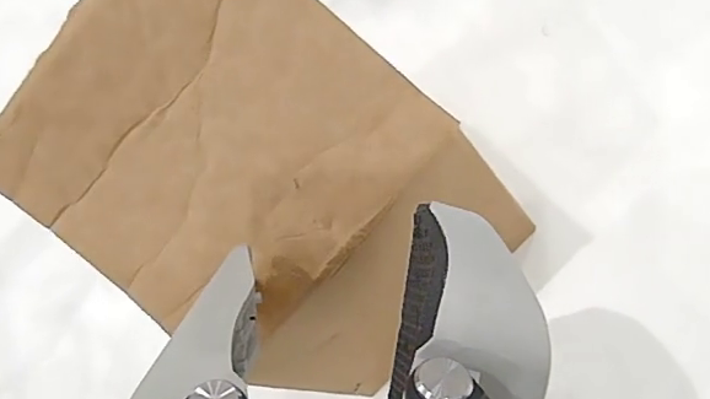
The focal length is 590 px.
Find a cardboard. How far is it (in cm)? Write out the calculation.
Location: (198, 108)
Opposite edges: (132, 296), (359, 40)
Size in pixels = sqrt((359 - 132)^2 + (296 - 40)^2) = 342 px
True size ≈ 8.3 cm
Depth = focal length * true size / size in pixels = 590 * 8.3 / 342 = 14.3 cm
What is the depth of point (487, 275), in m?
0.09
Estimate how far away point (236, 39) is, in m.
0.14
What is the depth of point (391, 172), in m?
0.14
